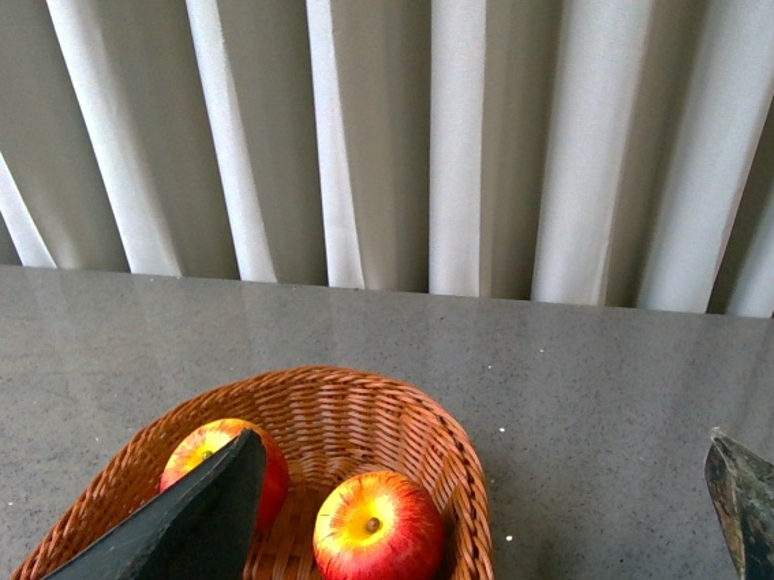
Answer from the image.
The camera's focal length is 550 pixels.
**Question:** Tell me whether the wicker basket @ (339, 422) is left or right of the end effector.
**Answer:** left

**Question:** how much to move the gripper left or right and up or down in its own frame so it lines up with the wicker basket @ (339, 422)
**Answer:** left 7.8 centimeters, down 19.4 centimeters

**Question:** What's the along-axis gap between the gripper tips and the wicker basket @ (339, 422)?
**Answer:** 24.7 centimeters

